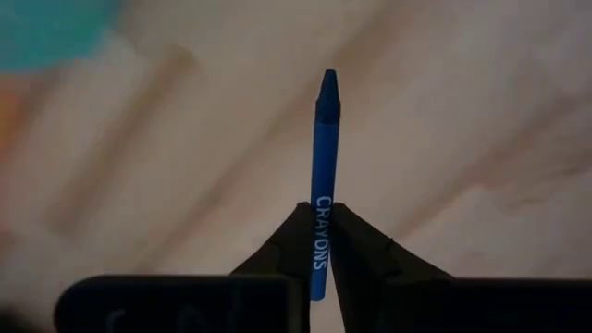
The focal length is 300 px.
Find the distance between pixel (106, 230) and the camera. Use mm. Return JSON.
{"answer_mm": 248}

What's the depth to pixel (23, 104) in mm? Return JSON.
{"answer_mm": 217}

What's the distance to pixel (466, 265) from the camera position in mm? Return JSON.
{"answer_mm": 240}

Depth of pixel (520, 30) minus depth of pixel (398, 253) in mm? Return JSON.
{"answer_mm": 117}

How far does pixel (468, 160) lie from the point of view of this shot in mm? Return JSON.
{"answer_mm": 213}

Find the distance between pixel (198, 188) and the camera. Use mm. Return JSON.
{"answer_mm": 231}

